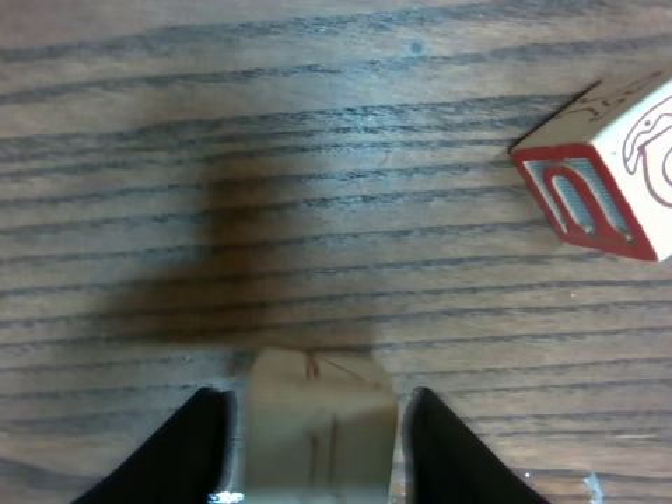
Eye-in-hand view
- Please tell me the depth of point (199, 132) as seen from the camera. In centimeters, please. Digits only.
= 10.4
- Tell me how far into the scene point (130, 199) sits, measured from the camera. In centimeters, please. Digits only.
= 10.4
- Which of these is closer to the viewer: point (297, 21) or point (472, 394)?
= point (297, 21)
- Find the depth of point (419, 100). In centimeters, please. Digits only.
= 11.1
- How far off is point (437, 129) from whoever took this picture, in centimeters? Digits only.
= 11.3
- Need depth of point (541, 130) from the camera. In centimeters, please. Digits only.
= 11.3
- Point (437, 129) to point (472, 394), how far, in centimeters? Digits only.
= 7.1
- Tell me how far it is between point (297, 21) and point (130, 199). In centimeters, please. Digits only.
= 5.7
